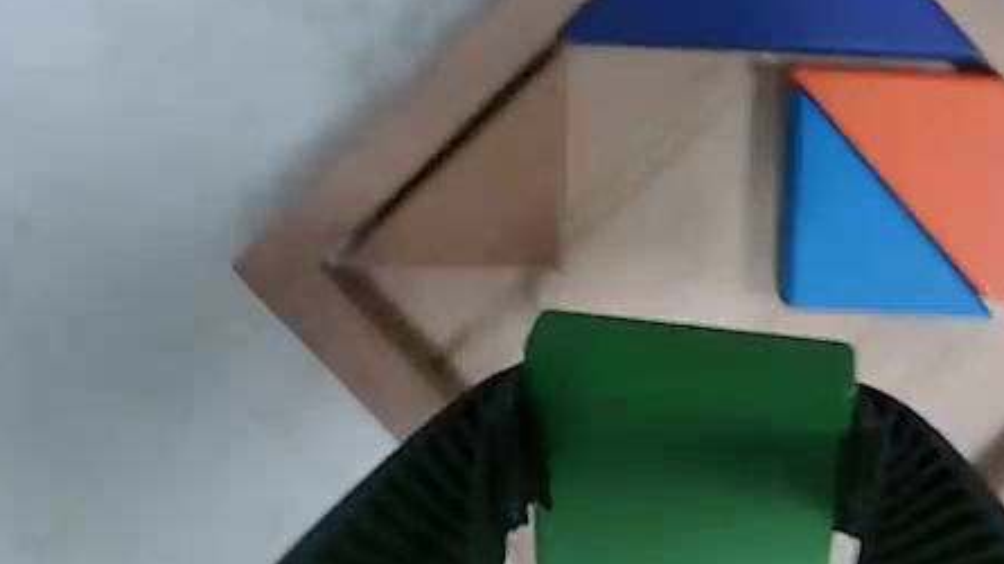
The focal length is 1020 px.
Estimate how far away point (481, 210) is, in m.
0.176
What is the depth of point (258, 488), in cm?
18.0
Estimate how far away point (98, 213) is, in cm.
17.2
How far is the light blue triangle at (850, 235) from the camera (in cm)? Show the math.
Actual size ≈ 2.6 cm
Endpoints: (781, 294), (896, 197)
Size in the image = √((896 - 781)² + (294 - 197)²) = 150 px
Depth = focal length · actual size / size in the image = 1020 · 2.6 / 150 = 17.7 cm
